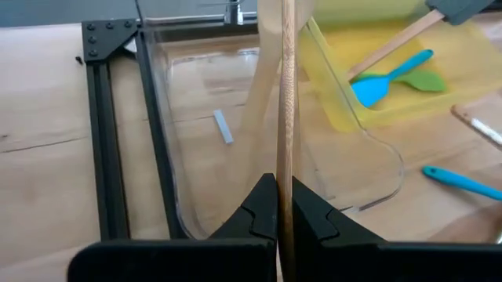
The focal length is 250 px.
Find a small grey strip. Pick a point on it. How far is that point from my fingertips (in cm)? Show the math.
Where the fingertips would meet: at (276, 187), depth ≈ 11.0 cm
Small grey strip: at (223, 126), depth ≈ 30.7 cm
Forward = object depth - fingertip depth = 30.7 - 11.0 = 19.7 cm
Right of the fingertips ≈ -4.5 cm
Down from the fingertips ≈ -3.9 cm
Total distance = √(forward² + right² + down²) = √(19.7² + (-4.5)² + (-3.9)²) = 20.6 cm
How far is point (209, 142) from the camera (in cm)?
29.5
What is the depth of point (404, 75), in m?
0.39
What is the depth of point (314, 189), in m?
0.29
